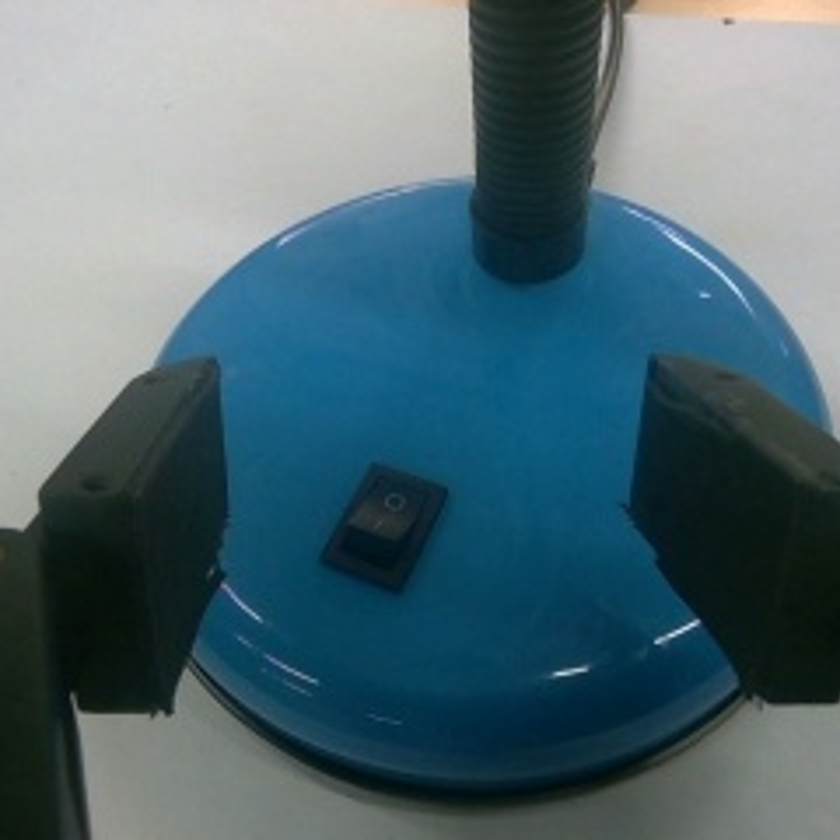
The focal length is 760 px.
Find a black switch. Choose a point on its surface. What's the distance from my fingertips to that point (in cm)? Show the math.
Where the fingertips would meet: pixel (436, 463), depth ≈ 11.2 cm
Black switch: pixel (376, 544), depth ≈ 12.8 cm
Forward = object depth - fingertip depth = 12.8 - 11.2 = 1.6 cm
Right of the fingertips ≈ -0.9 cm
Down from the fingertips ≈ 1.5 cm
Total distance = √(forward² + right² + down²) = √(1.6² + (-0.9)² + 1.5²) = 2.4 cm
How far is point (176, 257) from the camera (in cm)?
22.1
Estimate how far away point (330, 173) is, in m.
0.24
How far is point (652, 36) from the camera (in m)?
0.26
